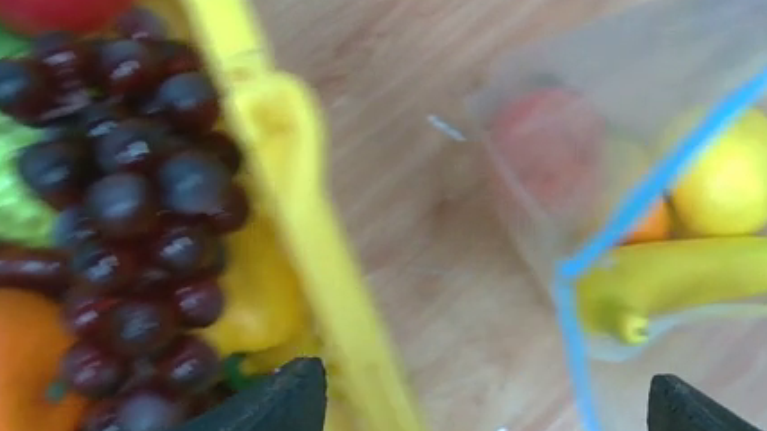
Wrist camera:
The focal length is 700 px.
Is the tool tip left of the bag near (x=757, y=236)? yes
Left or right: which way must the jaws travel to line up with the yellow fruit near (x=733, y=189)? Right, no doubt.
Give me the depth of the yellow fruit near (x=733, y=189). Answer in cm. 37.1 cm or so.
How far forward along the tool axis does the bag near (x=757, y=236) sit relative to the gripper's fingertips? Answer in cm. Still 19.0 cm.
